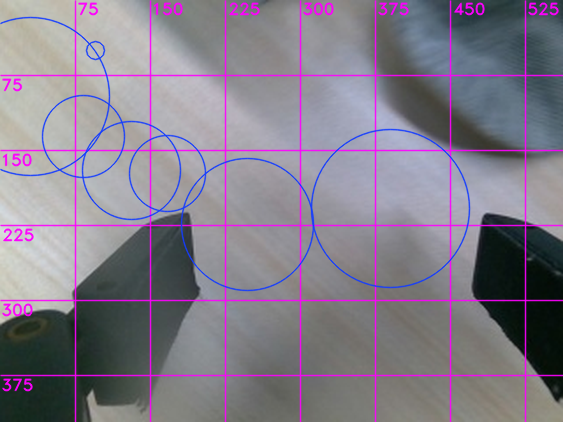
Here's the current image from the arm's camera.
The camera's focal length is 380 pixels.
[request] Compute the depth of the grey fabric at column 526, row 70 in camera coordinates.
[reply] Its depth is about 11.2 cm.
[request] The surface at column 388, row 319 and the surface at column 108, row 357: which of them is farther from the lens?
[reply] I think the surface at column 388, row 319.
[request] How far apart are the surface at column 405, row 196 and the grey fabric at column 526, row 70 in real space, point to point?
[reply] Close to 5.3 cm.
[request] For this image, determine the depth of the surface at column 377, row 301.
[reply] I'd estimate 13.3 cm.
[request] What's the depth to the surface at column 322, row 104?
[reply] 13.1 cm from the camera.
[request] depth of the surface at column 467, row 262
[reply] About 13.1 cm from the camera.
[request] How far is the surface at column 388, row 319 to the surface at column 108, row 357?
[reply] I get 9.5 cm.
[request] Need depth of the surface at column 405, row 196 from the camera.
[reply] Depth: 13.1 cm.
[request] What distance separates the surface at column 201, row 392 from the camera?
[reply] Its depth is about 13.9 cm.
